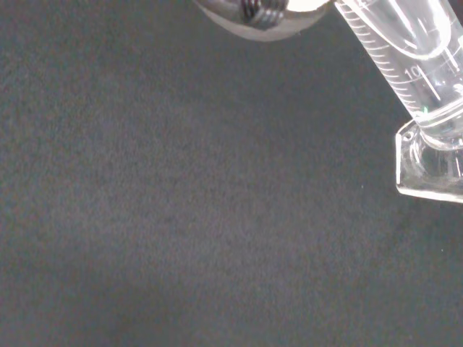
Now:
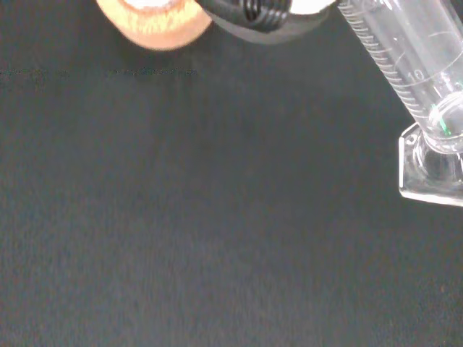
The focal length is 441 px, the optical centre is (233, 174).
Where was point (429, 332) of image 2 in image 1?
[396, 195]
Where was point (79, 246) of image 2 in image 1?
[38, 102]
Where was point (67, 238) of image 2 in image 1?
[23, 92]
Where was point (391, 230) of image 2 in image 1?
[378, 98]
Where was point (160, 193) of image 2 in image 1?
[133, 45]
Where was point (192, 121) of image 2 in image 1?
out of view
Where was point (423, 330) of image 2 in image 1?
[391, 193]
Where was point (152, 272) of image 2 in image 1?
[125, 134]
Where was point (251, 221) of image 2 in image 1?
[235, 83]
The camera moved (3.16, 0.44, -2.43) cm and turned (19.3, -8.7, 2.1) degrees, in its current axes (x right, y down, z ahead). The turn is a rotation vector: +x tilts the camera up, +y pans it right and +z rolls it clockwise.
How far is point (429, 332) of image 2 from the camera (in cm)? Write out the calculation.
In image 1: (396, 195)
Lens distortion: small
Without the rotation = (396, 195) rotated by (-19.3, 8.7, -2.1) degrees = (498, 352)
Shift in x = 498 - 429 = 69 px
Pixels from centre = 498 - 233 = 265 px
Depth = (focal length · move right - pixels from centre · move ahead) / shift = (441 · 3.16 - 265 · (-2.43)) / 69 = (1393.56 - (-643.95)) / 69 = 2037.51 / 69 = 29.5 cm
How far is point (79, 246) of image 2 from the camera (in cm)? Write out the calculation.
In image 1: (38, 102)
Lens distortion: small
Without the rotation = (38, 102) rotated by (-19.3, 8.7, -2.1) degrees = (114, 258)
Shift in x = 114 - 79 = 35 px
Pixels from centre = 114 - 233 = -119 px
Depth = (focal length · move right - pixels from centre · move ahead) / shift = (441 · 3.16 - (-119) · (-2.43)) / 35 = (1393.56 - 289.17) / 35 = 1104.39 / 35 = 31.6 cm
